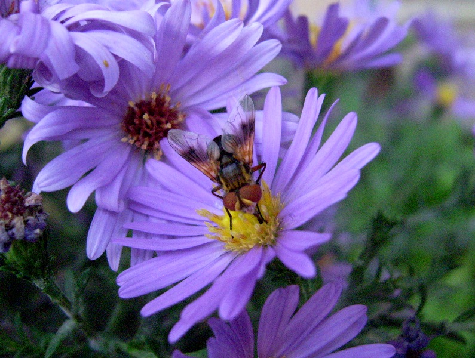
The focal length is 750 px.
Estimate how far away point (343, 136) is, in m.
0.09
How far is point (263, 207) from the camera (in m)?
0.10
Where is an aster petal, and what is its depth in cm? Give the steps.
Position in the image: (298, 141)
Opposite edges: (278, 191), (317, 91)
Apparent size = √((317 − 278)² + (191 − 91)²) = 107 px
Real size ≈ 1.3 cm
Depth = focal length × real size ÷ apparent size = 750 × 1.3 ÷ 107 = 9.1 cm
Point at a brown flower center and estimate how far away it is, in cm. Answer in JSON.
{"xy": [152, 121], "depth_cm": 10.5}
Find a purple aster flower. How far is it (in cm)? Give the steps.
Position in the image: (248, 238)
Opposite edges: (122, 297), (355, 125)
Apparent size = √((355 − 122)² + (297 − 125)²) = 290 px
Real size ≈ 3.6 cm
Depth = focal length × real size ÷ apparent size = 750 × 3.6 ÷ 290 = 9.3 cm
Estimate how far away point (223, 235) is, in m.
0.10
